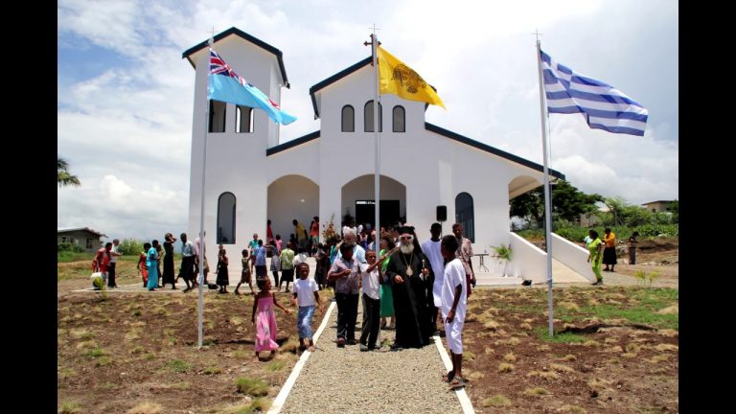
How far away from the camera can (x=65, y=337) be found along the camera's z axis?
32.1 feet

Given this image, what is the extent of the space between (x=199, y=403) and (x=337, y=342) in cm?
295

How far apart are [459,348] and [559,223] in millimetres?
55386

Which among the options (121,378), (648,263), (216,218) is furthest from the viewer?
(648,263)

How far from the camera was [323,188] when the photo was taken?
20688 mm

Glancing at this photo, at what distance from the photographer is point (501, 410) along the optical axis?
5.42 metres

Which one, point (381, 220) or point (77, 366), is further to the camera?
point (381, 220)

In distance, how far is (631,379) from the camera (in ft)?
21.0

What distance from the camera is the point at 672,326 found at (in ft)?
31.0

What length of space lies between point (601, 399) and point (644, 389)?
68 centimetres

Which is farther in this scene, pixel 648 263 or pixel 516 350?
pixel 648 263

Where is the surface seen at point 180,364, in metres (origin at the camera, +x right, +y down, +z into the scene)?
(-2.83, 2.38, 7.75)

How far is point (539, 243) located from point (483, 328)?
2786cm

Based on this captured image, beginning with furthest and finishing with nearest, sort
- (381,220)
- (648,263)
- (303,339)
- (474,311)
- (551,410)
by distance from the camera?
(648,263)
(381,220)
(474,311)
(303,339)
(551,410)

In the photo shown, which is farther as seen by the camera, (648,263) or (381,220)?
(648,263)

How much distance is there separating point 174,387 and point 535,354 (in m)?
5.21

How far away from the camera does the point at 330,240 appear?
19.0 metres

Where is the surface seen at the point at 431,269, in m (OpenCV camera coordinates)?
(1.06, 1.05, 8.55)

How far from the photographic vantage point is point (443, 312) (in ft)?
20.7

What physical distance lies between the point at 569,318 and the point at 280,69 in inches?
681

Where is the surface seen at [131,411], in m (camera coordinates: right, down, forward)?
(-2.55, 2.21, 5.55)

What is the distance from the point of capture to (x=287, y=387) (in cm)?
616

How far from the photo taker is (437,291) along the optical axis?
773cm
